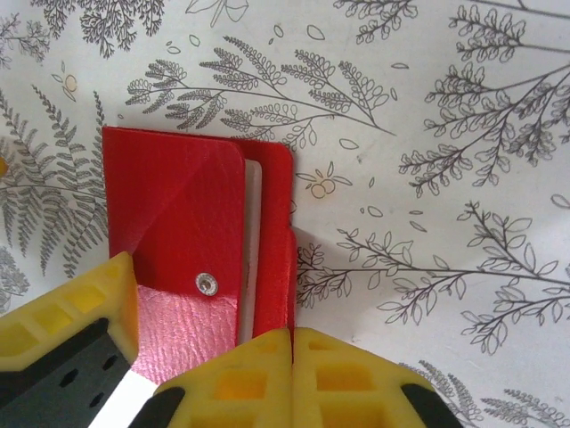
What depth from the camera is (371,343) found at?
12.3 centimetres

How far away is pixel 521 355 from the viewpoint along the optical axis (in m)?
0.104

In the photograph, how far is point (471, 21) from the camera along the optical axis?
0.307ft

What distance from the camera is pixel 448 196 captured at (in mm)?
104

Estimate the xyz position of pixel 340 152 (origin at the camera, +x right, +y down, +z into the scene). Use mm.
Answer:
(18, -20, 115)

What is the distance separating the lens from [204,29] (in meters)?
0.127

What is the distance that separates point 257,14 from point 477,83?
7.4 cm

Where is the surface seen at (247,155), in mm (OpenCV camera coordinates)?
(-15, -21, 127)

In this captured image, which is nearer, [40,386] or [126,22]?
[40,386]

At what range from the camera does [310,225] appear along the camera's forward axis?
0.408 ft

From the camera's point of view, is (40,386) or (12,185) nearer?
(40,386)

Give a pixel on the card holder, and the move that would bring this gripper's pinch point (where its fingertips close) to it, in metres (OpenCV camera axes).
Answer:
(178, 214), offset (-0.042, -0.035, 0.036)

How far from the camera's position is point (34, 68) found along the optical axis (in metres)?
0.167

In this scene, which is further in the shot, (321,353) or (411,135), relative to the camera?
(411,135)

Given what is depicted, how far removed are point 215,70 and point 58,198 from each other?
0.376 feet

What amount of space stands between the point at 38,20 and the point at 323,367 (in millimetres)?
194

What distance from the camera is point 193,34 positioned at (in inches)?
5.07

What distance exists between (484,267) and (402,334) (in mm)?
35
